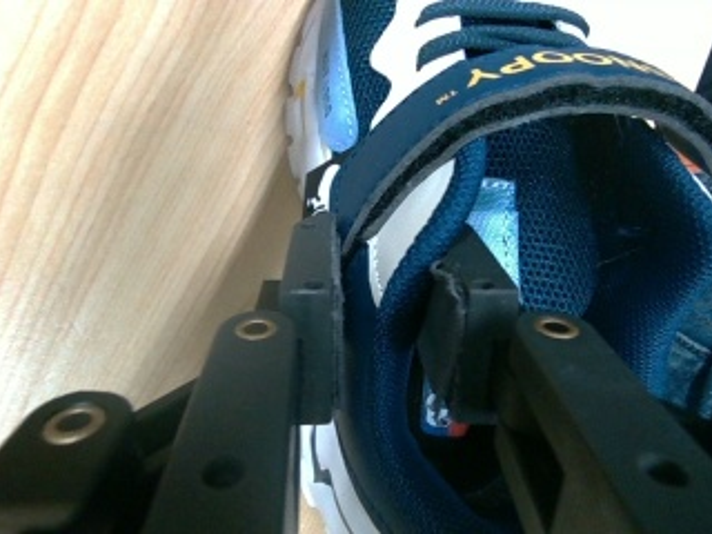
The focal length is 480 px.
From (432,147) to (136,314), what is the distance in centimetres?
11.3

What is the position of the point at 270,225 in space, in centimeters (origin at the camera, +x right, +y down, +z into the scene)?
(-3.0, -1.4, 16.6)

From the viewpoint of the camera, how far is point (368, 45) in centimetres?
12.8

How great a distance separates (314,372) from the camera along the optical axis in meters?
0.084

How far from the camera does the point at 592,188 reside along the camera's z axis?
131 millimetres

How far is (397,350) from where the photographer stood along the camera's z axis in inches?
3.84

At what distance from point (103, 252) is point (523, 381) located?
137mm

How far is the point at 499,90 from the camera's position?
0.302 feet

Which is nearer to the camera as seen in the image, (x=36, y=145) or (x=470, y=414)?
(x=470, y=414)

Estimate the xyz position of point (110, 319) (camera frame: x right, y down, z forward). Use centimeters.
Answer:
(-8.0, 1.7, 15.5)

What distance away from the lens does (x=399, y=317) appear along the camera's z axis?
97 mm

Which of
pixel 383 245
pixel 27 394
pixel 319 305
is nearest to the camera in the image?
pixel 319 305

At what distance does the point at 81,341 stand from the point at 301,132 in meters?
0.098

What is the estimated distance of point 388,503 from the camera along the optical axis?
0.095m

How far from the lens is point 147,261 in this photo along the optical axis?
158 millimetres

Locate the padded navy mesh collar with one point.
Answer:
(381, 321)

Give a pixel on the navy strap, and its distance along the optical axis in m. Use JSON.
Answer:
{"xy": [544, 90], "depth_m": 0.093}

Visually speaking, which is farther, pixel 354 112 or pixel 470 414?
pixel 354 112

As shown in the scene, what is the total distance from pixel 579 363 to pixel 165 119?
148 millimetres
